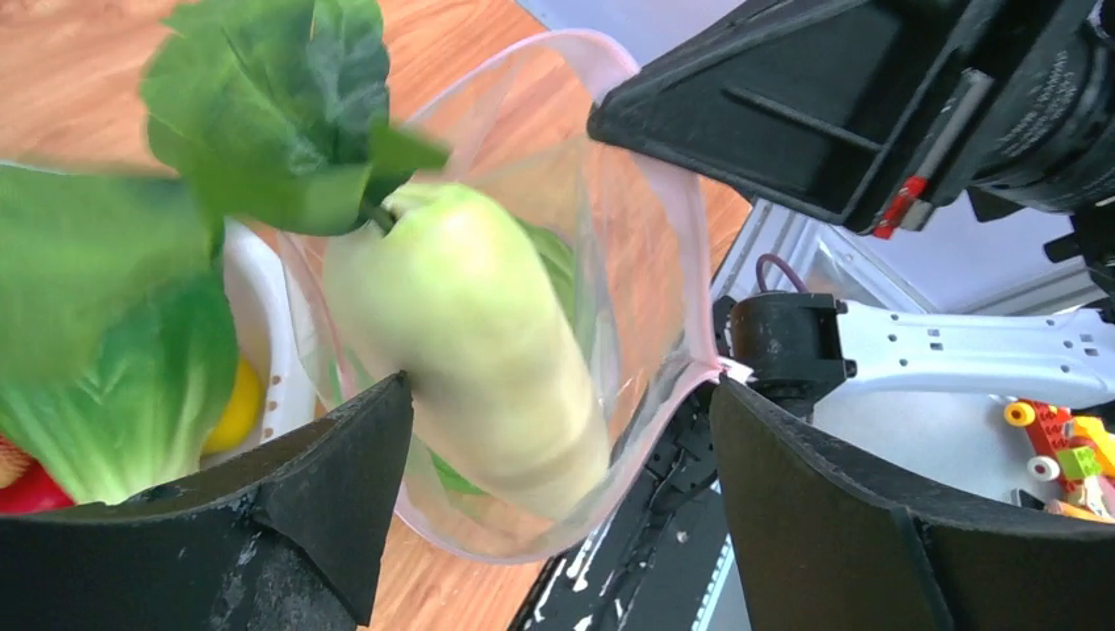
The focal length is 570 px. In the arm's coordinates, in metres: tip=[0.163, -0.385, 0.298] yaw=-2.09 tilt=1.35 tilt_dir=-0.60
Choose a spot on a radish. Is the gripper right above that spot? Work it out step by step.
Radish: pixel (439, 289)
Spot straight below the gripper: (545, 401)
Offset right in the image ~ -0.035 m
Offset up in the image ~ 0.019 m
Image right, in the arm's axes = (cos(yaw), sin(yaw)) = (cos(-2.09), sin(-2.09)) = (-0.496, -0.868)
Image up, in the arm's axes = (-sin(yaw), cos(yaw)) = (0.868, -0.496)
Move = offset right * image right + offset up * image up = -0.035 * (-0.496, -0.868) + 0.019 * (0.868, -0.496) = (0.034, 0.021) m
Goal = tip + move = (0.163, -0.385) + (0.034, 0.021) = (0.197, -0.364) m
Distance to move = sqrt(0.034**2 + 0.021**2) = 0.040 m
Lined up (within 0.02 m)? 0.040 >= 0.02, so no
